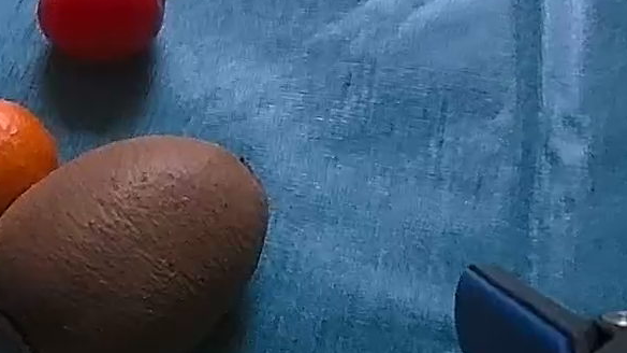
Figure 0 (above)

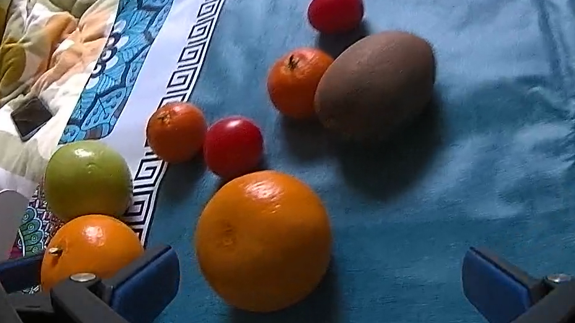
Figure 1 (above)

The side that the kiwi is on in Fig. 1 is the right.
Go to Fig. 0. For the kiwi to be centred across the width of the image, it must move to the right.
